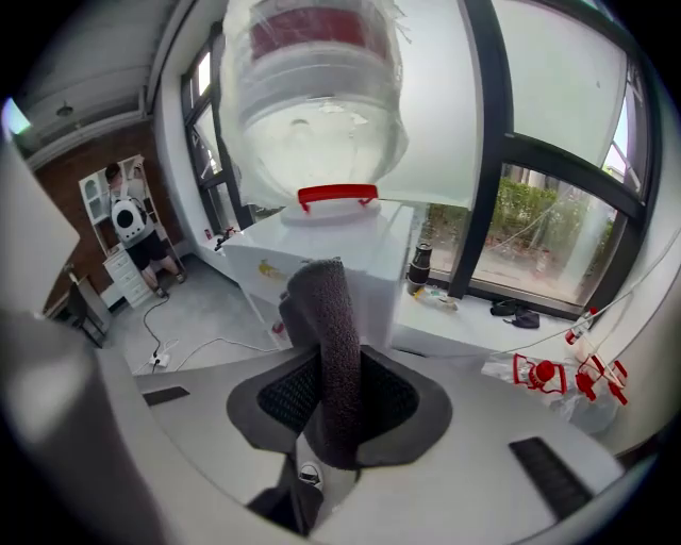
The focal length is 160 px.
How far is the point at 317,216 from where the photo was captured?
0.231m

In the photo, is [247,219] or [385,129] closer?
[385,129]

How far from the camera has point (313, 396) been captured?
0.085 m

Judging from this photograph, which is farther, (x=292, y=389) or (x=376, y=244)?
(x=376, y=244)

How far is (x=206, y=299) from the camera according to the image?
140.5 cm

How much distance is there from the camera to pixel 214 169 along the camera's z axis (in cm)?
141.6

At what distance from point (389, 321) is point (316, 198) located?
175mm

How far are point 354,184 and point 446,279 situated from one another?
0.781 m

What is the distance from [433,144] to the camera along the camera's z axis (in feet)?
1.609

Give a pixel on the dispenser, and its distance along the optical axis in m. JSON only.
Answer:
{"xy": [351, 262], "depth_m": 0.154}

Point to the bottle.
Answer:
[320, 96]

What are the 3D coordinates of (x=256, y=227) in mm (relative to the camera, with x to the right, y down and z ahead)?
(-153, -77, 271)

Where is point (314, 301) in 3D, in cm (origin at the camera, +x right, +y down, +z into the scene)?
(-1.6, 2.0, 9.8)

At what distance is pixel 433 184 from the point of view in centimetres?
57.9

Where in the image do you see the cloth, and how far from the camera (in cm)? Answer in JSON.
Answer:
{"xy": [331, 351], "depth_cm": 9.0}

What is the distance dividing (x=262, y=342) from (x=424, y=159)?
1.392m

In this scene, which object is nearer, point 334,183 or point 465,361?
point 334,183

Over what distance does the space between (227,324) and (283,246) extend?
139.7cm

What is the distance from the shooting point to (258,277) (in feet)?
0.794

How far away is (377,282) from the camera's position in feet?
0.479
